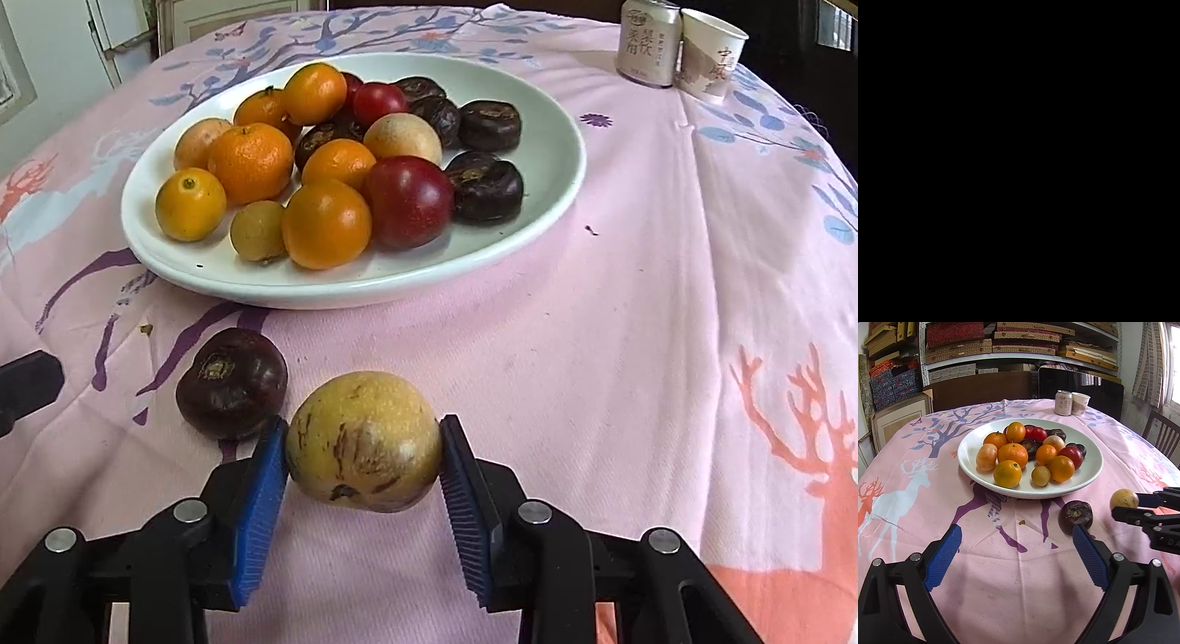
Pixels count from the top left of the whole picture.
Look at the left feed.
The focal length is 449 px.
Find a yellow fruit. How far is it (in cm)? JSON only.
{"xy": [364, 441], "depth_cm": 9.9}
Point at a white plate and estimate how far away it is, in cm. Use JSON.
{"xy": [551, 198], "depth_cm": 17.7}
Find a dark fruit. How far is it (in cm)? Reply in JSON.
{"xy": [230, 381], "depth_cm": 14.8}
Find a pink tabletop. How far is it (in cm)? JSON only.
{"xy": [617, 329], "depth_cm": 16.4}
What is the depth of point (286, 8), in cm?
105.6
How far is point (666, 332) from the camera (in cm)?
15.7
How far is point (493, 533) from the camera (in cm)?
7.0
